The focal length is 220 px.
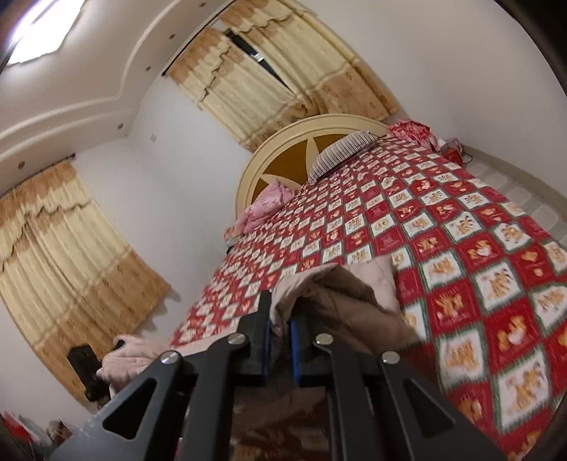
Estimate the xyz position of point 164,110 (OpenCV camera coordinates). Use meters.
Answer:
(-1.334, -1.549, 1.970)

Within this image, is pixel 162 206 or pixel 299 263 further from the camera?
pixel 162 206

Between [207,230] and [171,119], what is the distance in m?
1.486

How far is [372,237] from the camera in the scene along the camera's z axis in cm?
57.4

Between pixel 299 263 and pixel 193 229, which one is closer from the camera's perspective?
pixel 299 263

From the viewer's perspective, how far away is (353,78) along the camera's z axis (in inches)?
53.03

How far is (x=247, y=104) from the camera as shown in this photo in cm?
176.3

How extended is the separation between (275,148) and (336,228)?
1398 mm

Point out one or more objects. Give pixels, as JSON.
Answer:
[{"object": "coat", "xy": [340, 297]}]

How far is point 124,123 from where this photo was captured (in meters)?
1.992

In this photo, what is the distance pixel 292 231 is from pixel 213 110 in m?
1.639

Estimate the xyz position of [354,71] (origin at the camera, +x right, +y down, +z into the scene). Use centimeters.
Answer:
(64.1, -140.8, 130.2)

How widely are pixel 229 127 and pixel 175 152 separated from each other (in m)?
0.808

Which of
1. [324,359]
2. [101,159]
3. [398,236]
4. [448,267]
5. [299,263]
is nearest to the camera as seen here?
[324,359]

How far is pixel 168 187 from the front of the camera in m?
2.509

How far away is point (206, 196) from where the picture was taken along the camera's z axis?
2436 mm

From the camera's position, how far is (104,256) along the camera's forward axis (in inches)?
58.60

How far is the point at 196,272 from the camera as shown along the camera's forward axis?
234.1cm
